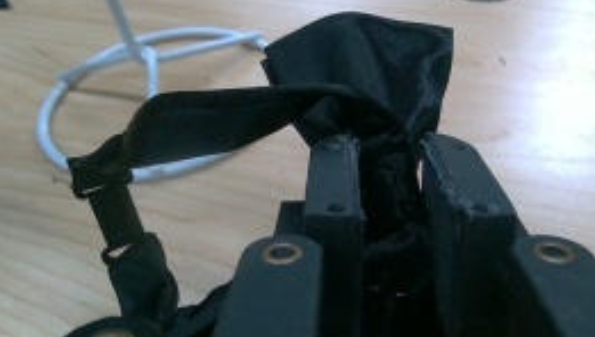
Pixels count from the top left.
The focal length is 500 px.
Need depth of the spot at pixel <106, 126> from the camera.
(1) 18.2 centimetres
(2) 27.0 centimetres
(2)

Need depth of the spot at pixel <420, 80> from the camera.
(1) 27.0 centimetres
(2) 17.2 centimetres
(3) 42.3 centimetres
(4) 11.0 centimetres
(4)

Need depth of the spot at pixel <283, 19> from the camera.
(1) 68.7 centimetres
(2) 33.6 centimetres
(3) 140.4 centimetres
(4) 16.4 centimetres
(2)

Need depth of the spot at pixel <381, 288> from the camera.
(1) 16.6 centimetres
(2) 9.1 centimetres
(2)

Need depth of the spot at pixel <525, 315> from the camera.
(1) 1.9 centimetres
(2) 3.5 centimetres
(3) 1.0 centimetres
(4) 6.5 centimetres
(4)

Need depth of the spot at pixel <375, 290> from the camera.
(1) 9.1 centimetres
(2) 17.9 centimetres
(1)

